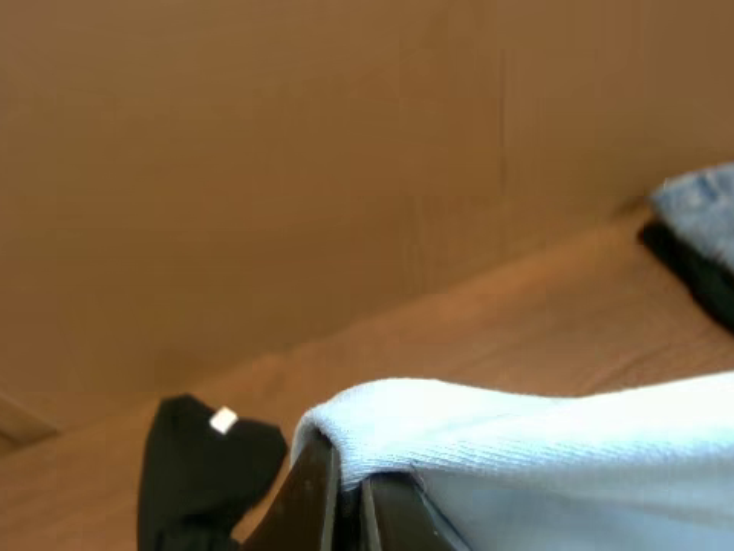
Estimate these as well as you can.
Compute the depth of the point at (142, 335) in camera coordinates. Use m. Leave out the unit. 0.721
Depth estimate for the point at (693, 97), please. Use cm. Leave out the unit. 75.8
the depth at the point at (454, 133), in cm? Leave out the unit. 66.2
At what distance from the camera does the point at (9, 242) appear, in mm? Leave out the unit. 557
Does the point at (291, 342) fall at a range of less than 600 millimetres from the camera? No
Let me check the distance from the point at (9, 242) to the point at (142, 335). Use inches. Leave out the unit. 8.8
